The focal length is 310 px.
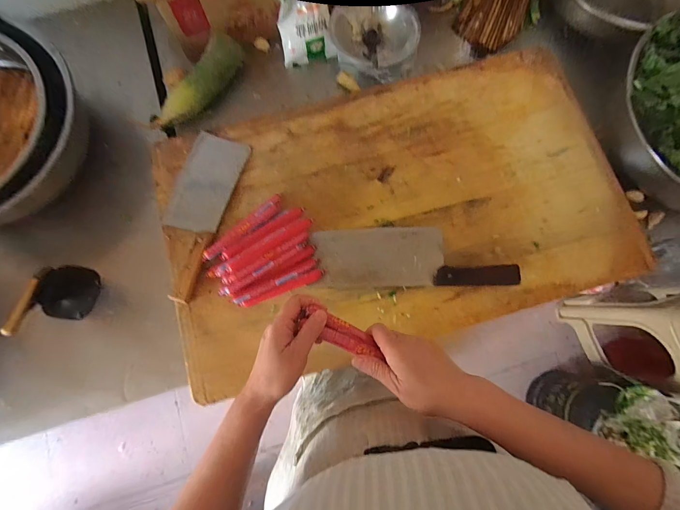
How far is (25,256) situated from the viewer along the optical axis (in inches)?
22.81

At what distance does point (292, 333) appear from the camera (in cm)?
35.1

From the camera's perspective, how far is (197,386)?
448 mm

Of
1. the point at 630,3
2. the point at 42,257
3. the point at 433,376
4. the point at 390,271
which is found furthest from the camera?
the point at 630,3

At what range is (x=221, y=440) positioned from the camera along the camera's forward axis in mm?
304

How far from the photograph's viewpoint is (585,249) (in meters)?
0.507

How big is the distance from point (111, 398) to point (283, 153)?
0.498 m

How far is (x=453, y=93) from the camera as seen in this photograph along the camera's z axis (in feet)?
1.899

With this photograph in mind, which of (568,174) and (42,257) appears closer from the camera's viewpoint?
(568,174)

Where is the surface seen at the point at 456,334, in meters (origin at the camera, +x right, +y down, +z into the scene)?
(0.586, 0.397, 1.562)

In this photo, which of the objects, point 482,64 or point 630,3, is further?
point 630,3

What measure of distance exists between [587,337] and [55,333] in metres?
1.628

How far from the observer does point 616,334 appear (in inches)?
45.28

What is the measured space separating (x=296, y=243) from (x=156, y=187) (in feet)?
0.874

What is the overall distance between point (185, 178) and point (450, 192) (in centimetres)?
44.7

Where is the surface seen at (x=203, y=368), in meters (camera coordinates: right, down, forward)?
(-0.201, 0.167, 0.459)

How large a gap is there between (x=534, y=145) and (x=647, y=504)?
1.670ft

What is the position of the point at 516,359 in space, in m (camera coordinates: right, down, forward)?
(0.798, 0.473, 1.405)

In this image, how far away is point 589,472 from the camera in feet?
0.822

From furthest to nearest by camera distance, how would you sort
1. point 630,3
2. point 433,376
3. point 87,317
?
1. point 630,3
2. point 87,317
3. point 433,376

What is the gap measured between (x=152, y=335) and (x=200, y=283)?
152 mm

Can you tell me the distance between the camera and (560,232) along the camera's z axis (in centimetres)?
51.2

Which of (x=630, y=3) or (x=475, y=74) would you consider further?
(x=630, y=3)
